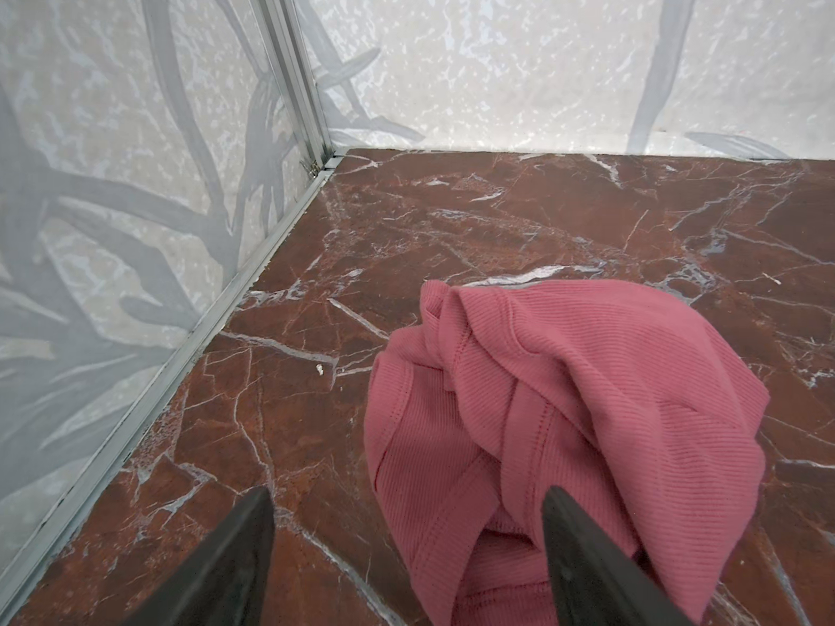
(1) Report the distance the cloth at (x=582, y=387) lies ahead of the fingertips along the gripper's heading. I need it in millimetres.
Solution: roughly 41 millimetres
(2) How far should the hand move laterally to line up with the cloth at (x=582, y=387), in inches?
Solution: right by 2.5 inches
